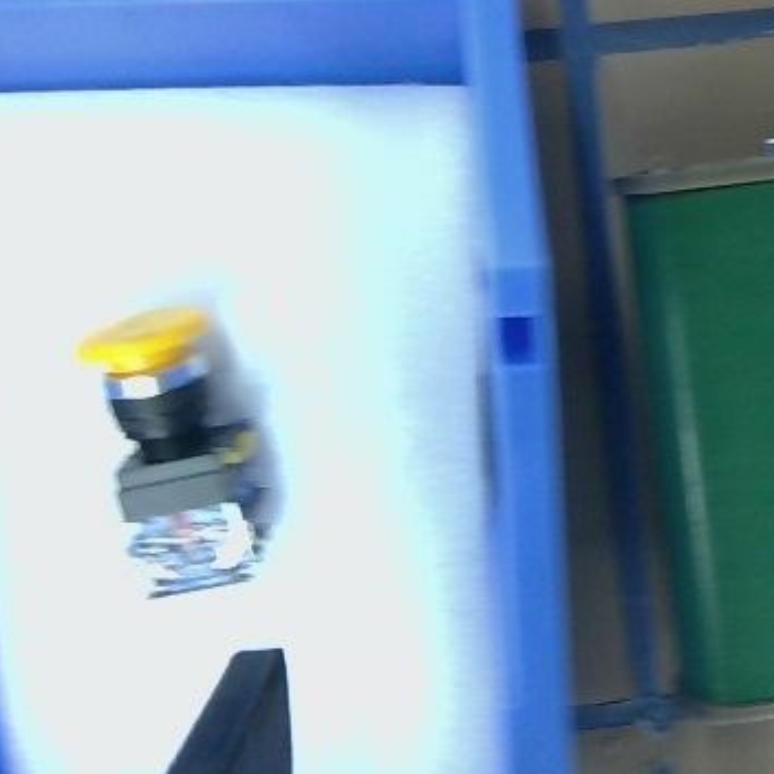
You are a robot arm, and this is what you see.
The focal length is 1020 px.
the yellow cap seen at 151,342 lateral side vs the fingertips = left
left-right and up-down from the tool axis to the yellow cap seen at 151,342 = 11.3cm left and 3.3cm up
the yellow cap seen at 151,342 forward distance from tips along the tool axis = 12.6cm
